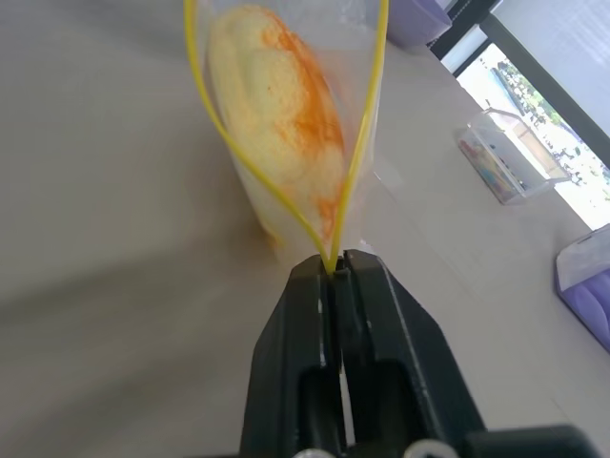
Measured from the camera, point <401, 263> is 24.9 centimeters away.
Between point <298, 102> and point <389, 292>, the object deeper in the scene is point <298, 102>.
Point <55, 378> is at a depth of 10.8 centimeters.
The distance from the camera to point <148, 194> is 15.8 centimeters.
